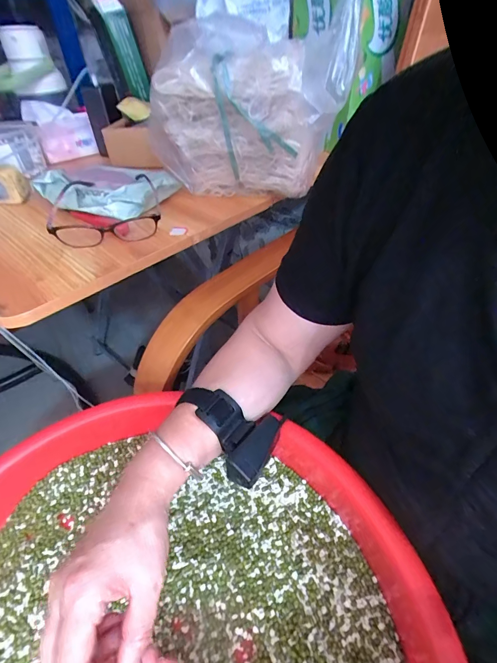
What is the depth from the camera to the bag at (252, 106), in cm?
50.5
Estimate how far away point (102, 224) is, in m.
0.471
